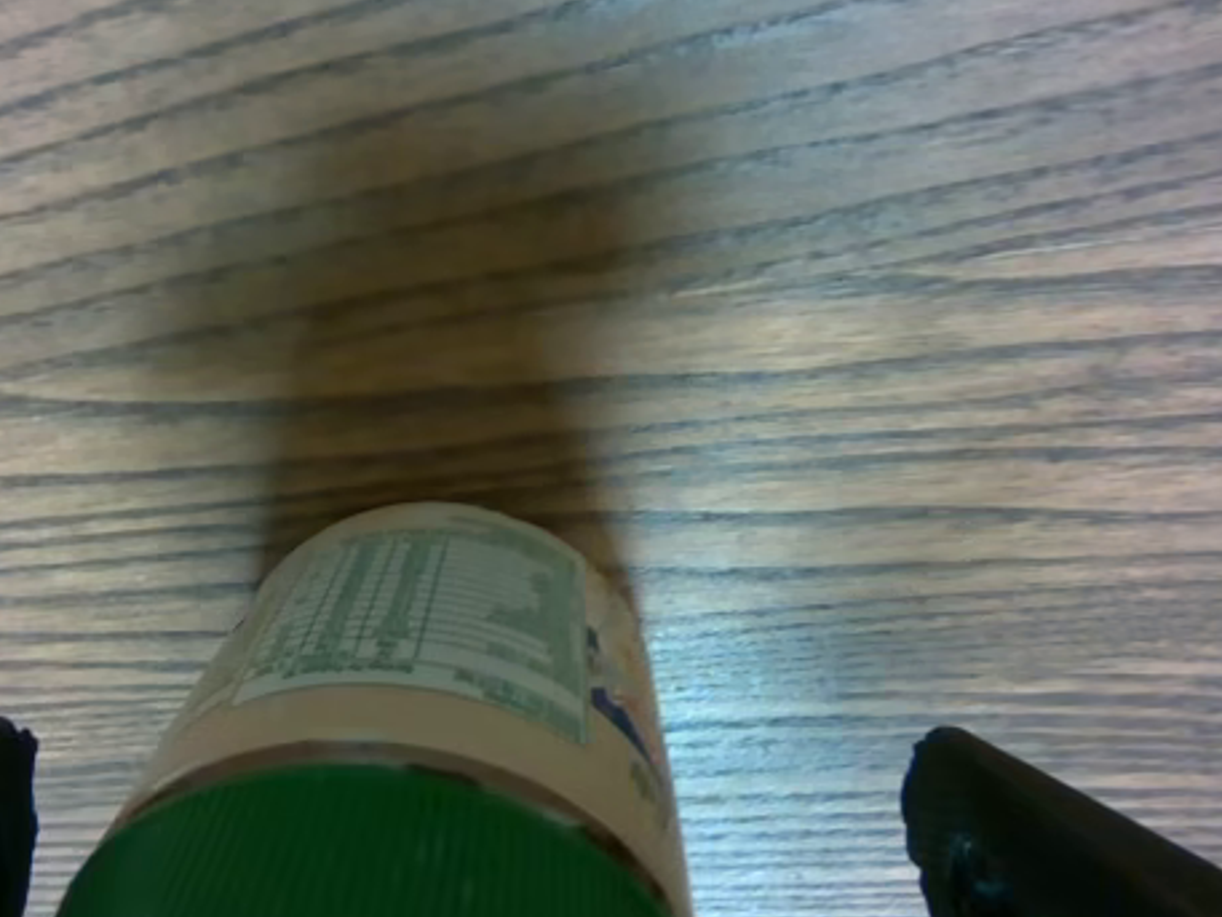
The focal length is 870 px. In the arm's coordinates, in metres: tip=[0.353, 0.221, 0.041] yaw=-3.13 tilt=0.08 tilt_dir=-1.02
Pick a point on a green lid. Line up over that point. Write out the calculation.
Green lid: pixel (378, 851)
Spot straight below the gripper: (505, 564)
Error right in the picture ~ -0.008 m
Error up in the picture ~ 0.011 m, after correcting for the viewing angle (in raw pixels, the point is below the landing spot)
Picture right, in the arm's axes = (cos(yaw), sin(yaw)) = (cos(-3.13), sin(-3.13)) = (-1.000, -0.012)
Picture up, in the arm's axes = (-sin(yaw), cos(yaw)) = (0.012, -1.000)
Move = error right * picture right + error up * picture up = -0.008 * (-1.000, -0.012) + 0.011 * (0.012, -1.000) = (0.008, -0.011) m
Goal = tip + move = (0.353, 0.221) + (0.008, -0.011) = (0.361, 0.210) m
Length of the move = sqrt(0.008**2 + (-0.011)**2) = 0.014 m
Lined up already (within 0.02 m)? 0.014 < 0.02, so yes
